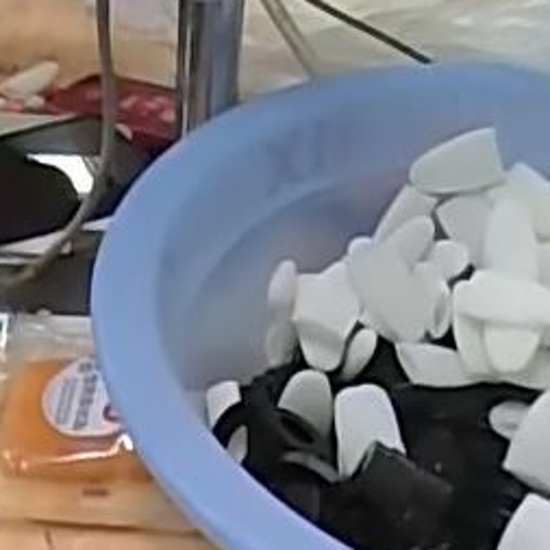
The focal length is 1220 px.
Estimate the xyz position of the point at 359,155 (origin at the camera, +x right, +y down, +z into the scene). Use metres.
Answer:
(0.039, -0.055, 0.569)

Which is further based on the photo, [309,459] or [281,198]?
[281,198]

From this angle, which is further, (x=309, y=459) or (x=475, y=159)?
(x=475, y=159)

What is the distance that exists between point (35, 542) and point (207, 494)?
0.147 meters

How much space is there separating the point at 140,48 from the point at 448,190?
0.346 m

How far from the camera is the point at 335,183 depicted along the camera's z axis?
1.854 feet

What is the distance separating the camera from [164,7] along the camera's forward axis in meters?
0.806

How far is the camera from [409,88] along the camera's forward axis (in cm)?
58.1

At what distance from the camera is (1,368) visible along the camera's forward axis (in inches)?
21.73

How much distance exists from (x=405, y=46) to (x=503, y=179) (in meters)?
0.087

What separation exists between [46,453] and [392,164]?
0.714ft

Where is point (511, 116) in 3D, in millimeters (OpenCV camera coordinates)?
(110, -74, 574)

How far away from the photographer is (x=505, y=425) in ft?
1.696

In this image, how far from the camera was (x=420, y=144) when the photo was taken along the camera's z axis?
1.918 ft

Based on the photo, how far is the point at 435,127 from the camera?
0.583 meters

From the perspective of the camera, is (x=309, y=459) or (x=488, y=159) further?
(x=488, y=159)

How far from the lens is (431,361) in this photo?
1.772ft

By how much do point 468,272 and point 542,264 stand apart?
5.6 centimetres

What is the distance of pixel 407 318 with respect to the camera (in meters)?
0.532

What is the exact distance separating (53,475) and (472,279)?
0.675 ft

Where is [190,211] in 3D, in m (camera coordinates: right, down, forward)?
(-0.037, -0.027, 0.535)
